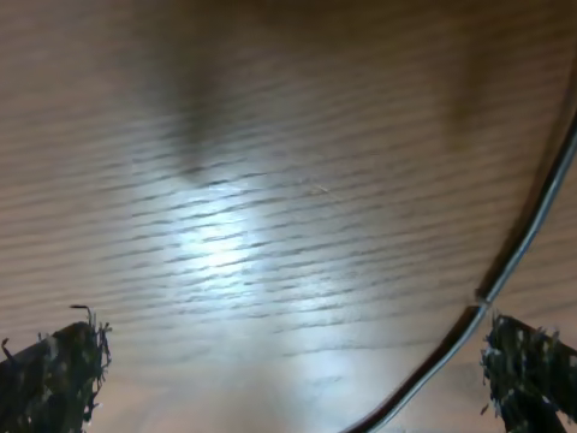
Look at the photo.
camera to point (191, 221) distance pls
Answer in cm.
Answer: 13.8
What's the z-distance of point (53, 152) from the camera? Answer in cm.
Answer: 12.7
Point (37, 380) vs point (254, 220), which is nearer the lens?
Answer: point (37, 380)
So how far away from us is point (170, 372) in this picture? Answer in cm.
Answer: 17.5
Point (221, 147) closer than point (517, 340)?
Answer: No
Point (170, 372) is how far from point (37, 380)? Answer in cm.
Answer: 10.8
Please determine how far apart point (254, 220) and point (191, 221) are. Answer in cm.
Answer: 2.2
